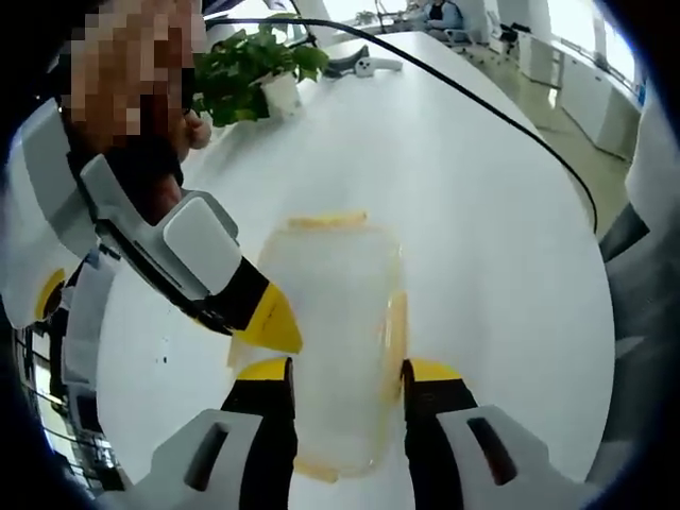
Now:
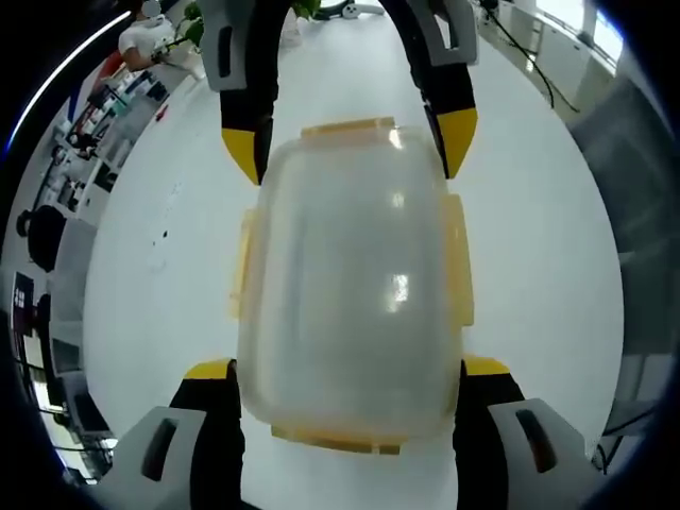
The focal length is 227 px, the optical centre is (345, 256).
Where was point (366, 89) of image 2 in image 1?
[355, 244]
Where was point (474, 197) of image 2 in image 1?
hidden
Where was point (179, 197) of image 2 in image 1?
[173, 325]
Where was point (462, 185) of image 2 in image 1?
hidden
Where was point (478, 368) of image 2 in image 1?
on the gripper
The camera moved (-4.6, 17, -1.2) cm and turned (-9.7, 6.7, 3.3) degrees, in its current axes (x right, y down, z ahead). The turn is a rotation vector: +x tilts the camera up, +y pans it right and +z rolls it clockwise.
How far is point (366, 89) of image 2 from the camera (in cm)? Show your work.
Same point in image 1: (355, 244)
Lens distortion: too large to triangulate
Depth ≈ 24.1 cm
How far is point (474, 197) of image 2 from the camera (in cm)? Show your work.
Same point in image 1: hidden, so can't triangulate
Depth ≈ 16.9 cm
